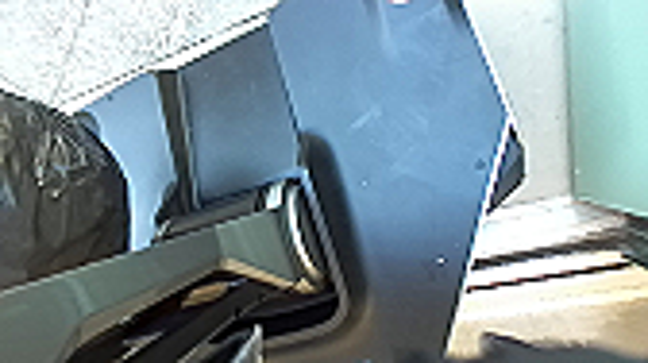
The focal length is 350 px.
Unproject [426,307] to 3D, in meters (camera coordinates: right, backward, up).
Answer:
(0.109, -0.368, -0.133)

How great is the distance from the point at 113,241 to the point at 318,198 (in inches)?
8.32

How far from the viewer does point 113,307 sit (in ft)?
0.56

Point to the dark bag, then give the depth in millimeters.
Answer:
(48,195), 279 millimeters

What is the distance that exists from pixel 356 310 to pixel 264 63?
0.36 meters

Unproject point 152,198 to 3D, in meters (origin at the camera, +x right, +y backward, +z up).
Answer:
(-0.253, -0.518, -0.026)

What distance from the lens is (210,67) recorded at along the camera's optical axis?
1.801 feet

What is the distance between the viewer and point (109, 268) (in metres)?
0.17

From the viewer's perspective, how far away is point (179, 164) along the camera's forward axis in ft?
1.74

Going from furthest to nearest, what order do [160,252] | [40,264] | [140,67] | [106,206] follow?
[140,67]
[106,206]
[40,264]
[160,252]

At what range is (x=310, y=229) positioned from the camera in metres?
0.38

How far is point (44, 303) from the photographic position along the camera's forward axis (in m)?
0.14

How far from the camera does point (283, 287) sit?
1.066ft

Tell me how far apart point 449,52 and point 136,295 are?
376 millimetres

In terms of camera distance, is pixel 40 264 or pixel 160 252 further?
pixel 40 264

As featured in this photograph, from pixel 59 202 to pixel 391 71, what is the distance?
1.162 feet

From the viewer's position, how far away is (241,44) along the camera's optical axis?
53.1 centimetres

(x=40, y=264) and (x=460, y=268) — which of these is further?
(x=460, y=268)
